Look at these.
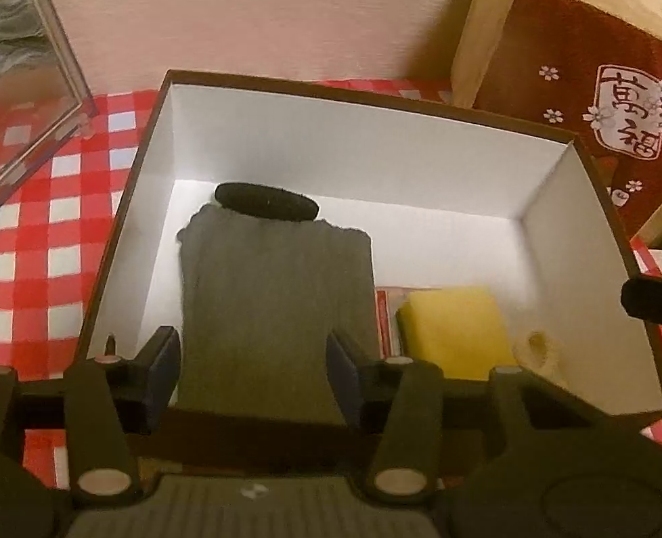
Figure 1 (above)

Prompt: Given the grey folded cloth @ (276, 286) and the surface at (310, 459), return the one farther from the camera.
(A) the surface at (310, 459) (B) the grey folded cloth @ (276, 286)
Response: (B)

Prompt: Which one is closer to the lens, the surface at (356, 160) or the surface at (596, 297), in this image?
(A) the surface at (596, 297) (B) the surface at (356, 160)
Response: (A)

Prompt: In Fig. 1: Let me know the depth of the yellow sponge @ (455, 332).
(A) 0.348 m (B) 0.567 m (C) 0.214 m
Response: (A)

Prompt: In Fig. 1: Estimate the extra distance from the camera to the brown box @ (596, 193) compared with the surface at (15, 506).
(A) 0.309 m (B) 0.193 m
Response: (A)

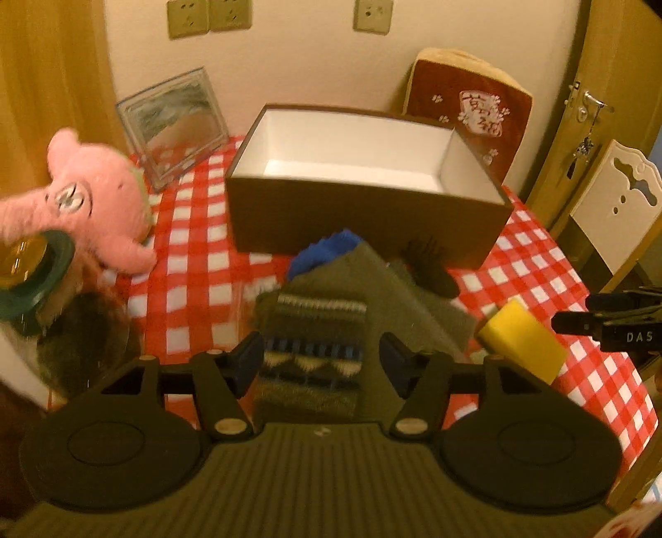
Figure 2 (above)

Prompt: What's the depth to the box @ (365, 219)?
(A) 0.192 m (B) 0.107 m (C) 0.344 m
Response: (C)

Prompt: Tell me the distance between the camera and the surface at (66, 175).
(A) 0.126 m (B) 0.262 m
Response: (B)

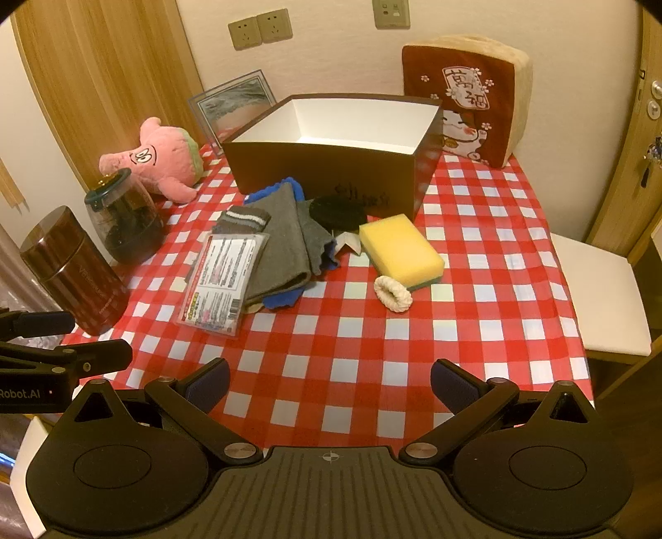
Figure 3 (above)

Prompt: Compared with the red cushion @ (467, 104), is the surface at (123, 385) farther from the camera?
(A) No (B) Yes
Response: (A)

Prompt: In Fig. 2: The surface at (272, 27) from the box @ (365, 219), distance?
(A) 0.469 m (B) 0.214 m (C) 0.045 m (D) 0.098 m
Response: (A)

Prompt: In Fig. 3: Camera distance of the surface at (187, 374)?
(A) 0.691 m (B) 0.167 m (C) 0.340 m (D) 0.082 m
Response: (C)

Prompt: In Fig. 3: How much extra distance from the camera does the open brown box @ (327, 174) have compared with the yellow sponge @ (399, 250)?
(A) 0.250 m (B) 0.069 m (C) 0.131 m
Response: (B)

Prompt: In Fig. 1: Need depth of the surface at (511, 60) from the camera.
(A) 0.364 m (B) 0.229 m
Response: (A)

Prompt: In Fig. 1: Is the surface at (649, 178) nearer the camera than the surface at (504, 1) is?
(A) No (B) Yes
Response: (A)

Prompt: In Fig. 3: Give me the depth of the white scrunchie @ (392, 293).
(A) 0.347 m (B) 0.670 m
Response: (A)

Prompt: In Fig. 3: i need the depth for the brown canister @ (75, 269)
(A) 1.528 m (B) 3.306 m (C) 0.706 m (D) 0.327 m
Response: (D)

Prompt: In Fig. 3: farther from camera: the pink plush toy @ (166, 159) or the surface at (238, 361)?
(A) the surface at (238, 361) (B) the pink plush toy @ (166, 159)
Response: (B)

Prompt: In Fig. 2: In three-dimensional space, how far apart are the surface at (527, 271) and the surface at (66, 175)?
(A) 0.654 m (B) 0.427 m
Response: (A)

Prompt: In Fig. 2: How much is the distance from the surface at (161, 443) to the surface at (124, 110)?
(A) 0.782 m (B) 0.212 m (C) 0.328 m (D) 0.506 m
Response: (D)

